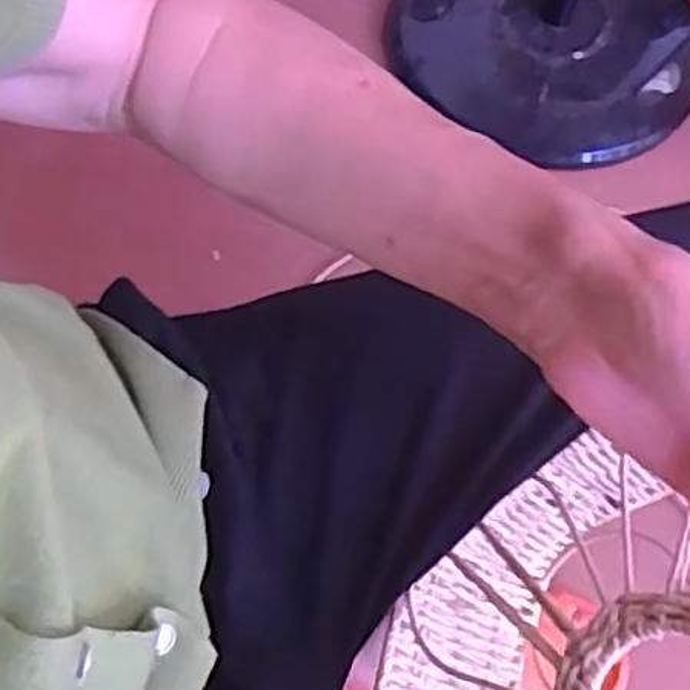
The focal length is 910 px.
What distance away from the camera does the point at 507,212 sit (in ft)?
0.960

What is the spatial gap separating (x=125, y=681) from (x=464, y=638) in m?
0.247

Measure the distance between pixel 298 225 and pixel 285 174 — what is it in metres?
0.022

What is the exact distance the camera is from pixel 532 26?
100.1 cm

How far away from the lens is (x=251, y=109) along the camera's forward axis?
342mm

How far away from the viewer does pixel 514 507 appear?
544 mm

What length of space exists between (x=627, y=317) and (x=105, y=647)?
0.214 m

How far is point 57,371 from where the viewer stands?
0.419 m

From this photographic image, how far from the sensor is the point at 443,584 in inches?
21.09

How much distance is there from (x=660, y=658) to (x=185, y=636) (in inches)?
18.33

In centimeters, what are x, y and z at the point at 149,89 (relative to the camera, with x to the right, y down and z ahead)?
(-7.5, -10.0, 35.5)

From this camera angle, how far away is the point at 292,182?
338mm

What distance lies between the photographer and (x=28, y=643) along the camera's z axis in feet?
1.021

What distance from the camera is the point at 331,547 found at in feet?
1.583

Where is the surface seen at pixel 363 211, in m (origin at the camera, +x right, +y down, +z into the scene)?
(0.007, -0.048, 0.325)

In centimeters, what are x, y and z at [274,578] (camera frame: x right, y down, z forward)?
(-3.2, 10.8, 44.6)
